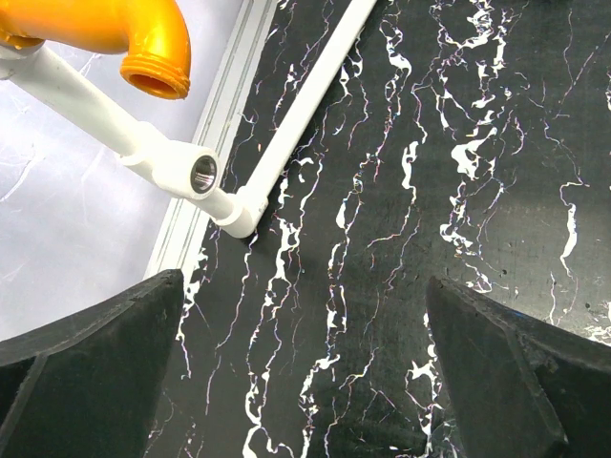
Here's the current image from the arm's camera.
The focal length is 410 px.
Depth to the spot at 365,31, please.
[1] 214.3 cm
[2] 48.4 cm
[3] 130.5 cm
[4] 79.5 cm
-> [2]
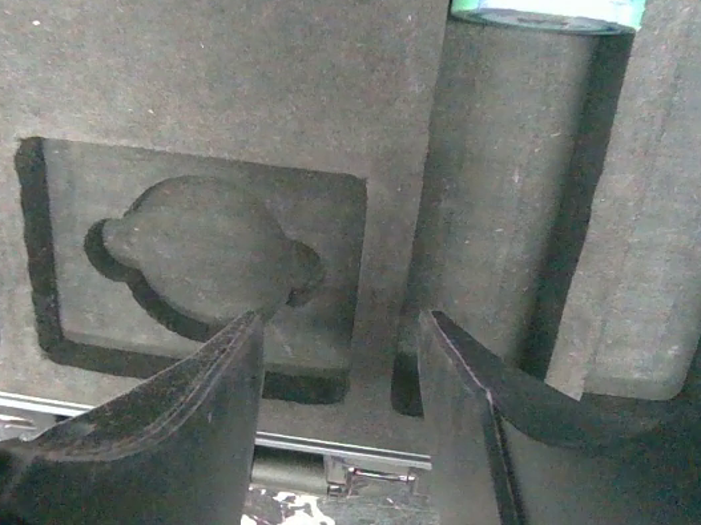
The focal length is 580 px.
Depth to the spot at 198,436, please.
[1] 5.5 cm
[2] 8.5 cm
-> [2]
